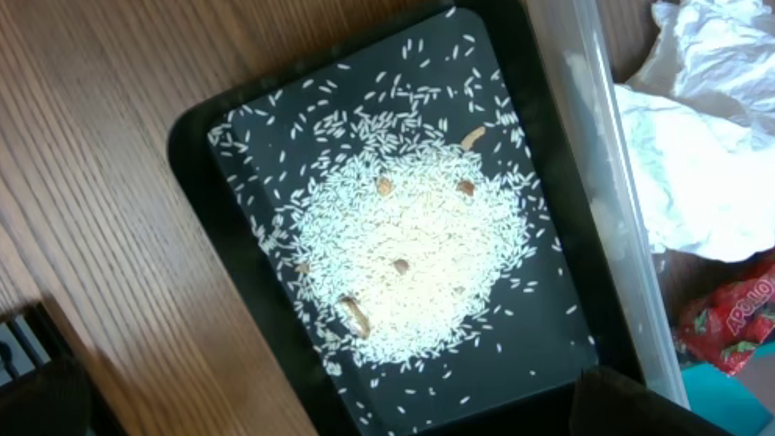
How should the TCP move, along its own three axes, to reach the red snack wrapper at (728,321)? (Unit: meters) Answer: right by 0.22 metres, down by 0.11 metres, forward by 0.15 metres
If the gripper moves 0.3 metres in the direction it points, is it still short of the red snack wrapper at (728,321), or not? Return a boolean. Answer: false
